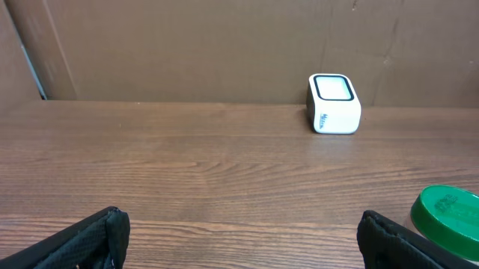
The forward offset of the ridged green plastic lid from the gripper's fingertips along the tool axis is 9.2 cm.
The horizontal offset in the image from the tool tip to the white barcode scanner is 18.1 cm to the right.
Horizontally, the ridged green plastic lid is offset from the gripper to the right.
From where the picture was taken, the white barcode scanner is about 47.1 cm away.
